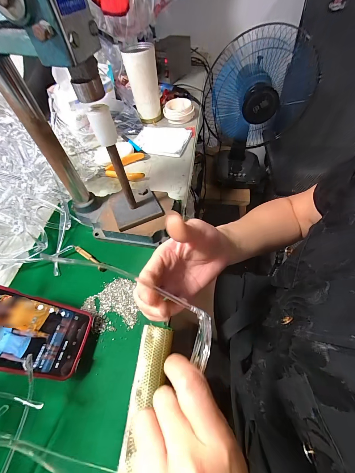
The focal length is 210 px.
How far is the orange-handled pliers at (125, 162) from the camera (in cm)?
49.7
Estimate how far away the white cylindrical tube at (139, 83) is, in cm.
57.7
